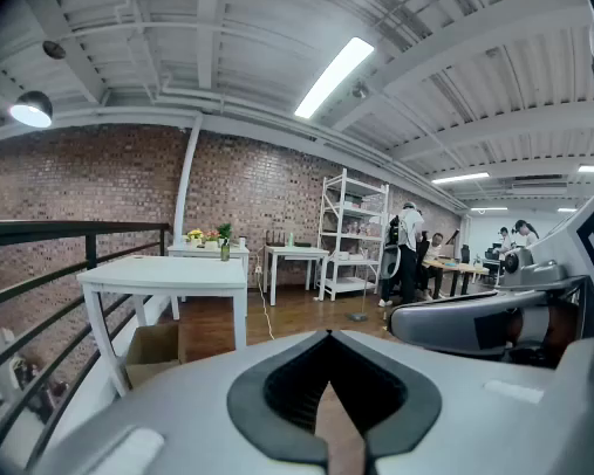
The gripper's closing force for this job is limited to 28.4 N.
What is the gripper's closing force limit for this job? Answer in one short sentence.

The closing force limit is 28.4 N.

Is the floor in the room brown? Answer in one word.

Yes

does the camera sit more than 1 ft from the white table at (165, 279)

yes

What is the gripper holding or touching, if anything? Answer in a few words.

Nothing that can be seen.

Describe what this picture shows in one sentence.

A wide-angle view from a robot or gripper camera shows a loft-like room with brick walls, white tables, a white shelving unit and several people on the right.

